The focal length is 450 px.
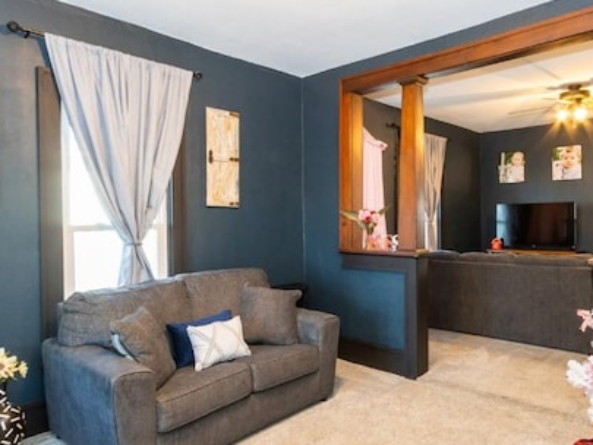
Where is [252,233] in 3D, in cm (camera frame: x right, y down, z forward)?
(-38, 10, 415)

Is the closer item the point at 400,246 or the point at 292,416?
the point at 292,416

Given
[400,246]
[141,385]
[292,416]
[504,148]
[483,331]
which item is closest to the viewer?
[141,385]

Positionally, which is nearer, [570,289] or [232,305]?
[232,305]

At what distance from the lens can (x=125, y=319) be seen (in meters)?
2.54

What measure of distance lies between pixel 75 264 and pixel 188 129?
1.29 m

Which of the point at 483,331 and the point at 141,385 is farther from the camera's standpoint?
the point at 483,331

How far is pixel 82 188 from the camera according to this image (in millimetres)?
3273

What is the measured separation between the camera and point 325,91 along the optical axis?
171 inches

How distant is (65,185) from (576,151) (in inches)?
271

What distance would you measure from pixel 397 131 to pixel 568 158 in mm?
3027

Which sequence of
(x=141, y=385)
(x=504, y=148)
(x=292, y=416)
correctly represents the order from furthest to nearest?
(x=504, y=148) → (x=292, y=416) → (x=141, y=385)

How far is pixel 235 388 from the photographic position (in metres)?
2.56

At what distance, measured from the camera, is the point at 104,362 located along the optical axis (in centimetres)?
235

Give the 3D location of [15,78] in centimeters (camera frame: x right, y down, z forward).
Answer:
(-170, -88, 294)

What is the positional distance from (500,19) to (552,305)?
2.71 metres

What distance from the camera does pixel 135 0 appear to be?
3036 mm

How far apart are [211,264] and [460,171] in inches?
193

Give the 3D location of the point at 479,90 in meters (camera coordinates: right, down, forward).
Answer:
(2.09, -1.51, 4.94)

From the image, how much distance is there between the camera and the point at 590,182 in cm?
648

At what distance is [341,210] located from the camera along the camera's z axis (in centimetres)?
420

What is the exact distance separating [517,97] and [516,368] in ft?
10.7

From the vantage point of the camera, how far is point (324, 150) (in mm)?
4350
